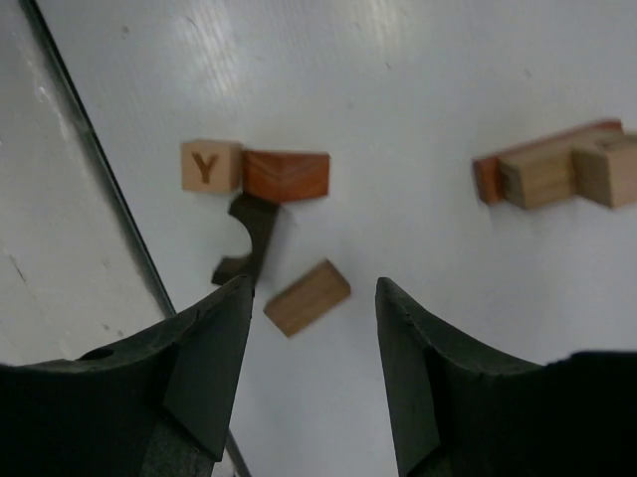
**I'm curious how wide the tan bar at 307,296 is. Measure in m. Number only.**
0.032

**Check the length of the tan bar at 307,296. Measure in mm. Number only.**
61

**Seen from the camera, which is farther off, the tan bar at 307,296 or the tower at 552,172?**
tan bar

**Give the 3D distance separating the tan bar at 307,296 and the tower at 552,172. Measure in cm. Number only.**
17.3

